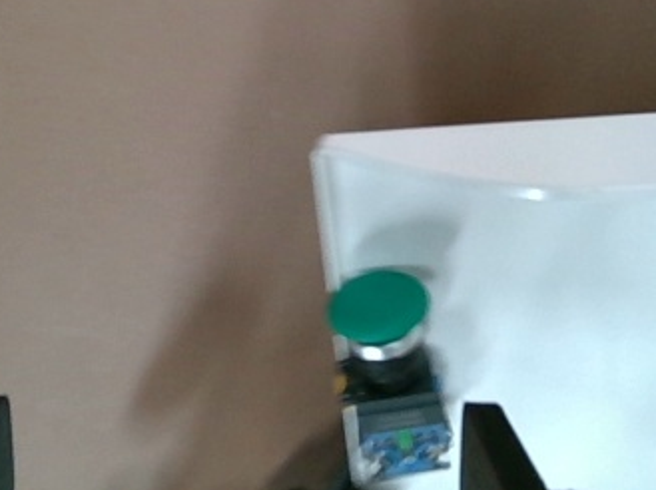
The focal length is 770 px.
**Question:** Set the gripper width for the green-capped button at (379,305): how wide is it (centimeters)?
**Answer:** 3.6 cm

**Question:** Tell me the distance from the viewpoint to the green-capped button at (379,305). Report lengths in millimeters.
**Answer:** 288 mm

